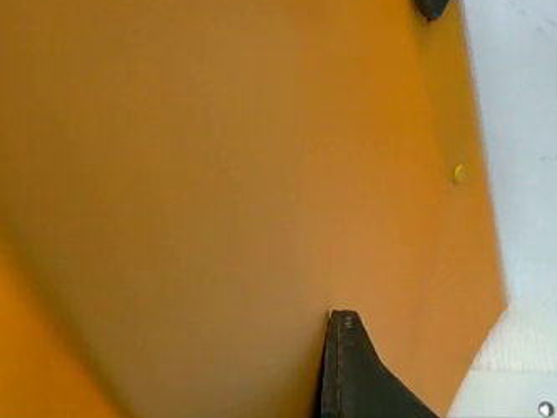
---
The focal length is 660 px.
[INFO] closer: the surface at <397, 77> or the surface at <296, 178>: The surface at <296, 178>.
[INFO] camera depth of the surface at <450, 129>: 260 mm.
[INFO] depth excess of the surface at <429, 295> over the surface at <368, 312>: 79 mm.
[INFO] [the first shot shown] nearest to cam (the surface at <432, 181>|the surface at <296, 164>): The surface at <296, 164>.
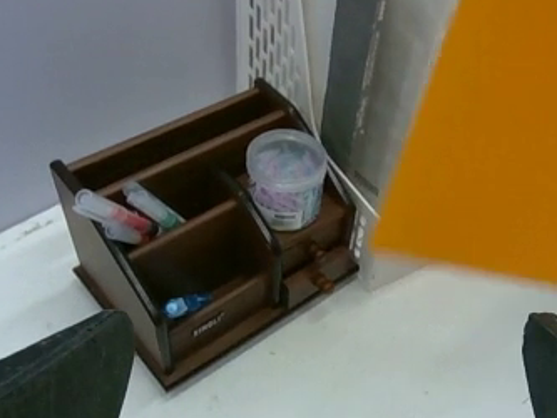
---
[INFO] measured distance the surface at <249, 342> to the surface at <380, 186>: 188 mm.
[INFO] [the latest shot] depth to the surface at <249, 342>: 536 mm.
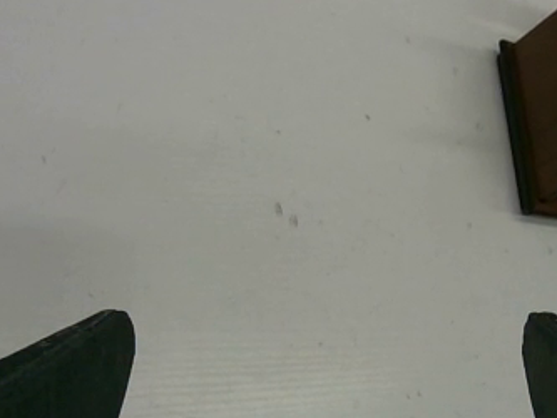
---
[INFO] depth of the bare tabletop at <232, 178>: 380 mm.
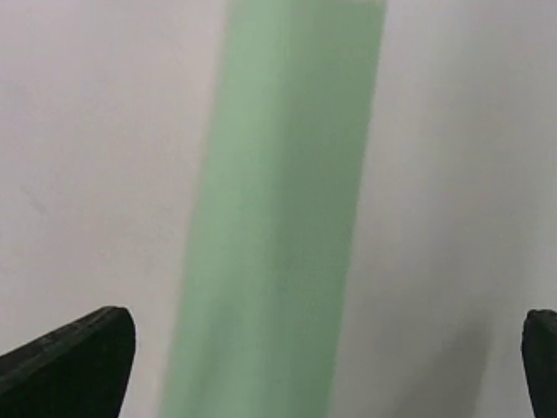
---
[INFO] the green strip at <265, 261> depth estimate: 238 mm.
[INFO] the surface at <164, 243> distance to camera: 242 mm.
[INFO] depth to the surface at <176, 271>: 241 mm.
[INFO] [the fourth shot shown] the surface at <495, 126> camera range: 230 mm.
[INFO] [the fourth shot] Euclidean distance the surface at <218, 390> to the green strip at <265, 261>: 50 mm.
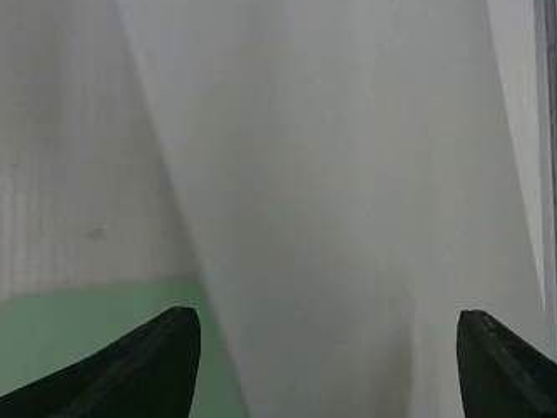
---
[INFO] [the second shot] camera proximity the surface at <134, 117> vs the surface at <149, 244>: The surface at <149, 244>.
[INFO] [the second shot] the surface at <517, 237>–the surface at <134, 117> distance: 419 mm.
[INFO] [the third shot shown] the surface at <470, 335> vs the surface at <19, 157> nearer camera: The surface at <19, 157>.
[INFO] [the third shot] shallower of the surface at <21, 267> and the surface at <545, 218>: The surface at <21, 267>.
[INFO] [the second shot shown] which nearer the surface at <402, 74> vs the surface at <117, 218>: The surface at <117, 218>.
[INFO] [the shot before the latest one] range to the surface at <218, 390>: 239 mm.
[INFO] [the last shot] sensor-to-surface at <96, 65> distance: 266 mm.
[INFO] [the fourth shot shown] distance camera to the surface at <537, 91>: 229 mm.
